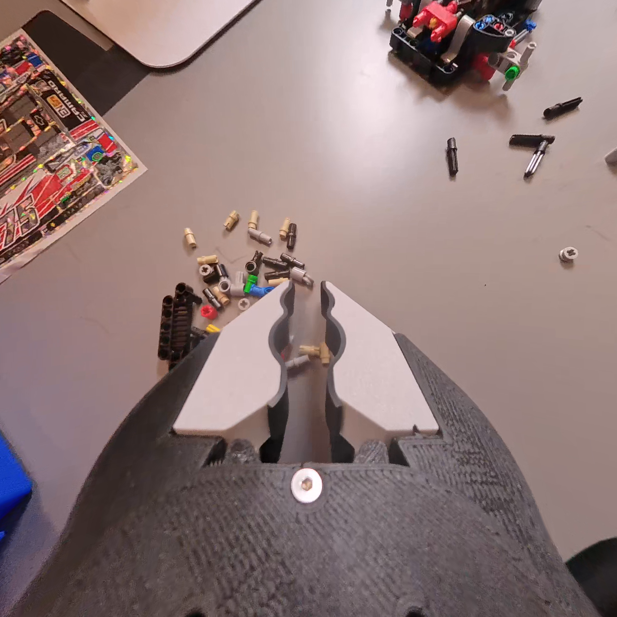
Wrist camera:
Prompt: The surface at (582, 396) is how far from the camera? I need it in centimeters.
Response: 13.8 centimeters

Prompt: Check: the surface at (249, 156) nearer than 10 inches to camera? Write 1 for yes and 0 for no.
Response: 1

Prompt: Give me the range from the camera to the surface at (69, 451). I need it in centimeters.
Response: 15.4 centimeters

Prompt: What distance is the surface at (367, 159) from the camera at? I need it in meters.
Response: 0.177 meters

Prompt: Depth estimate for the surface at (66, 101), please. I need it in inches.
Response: 8.2 inches

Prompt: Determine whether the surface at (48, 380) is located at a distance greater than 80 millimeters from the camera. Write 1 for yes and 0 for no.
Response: 1

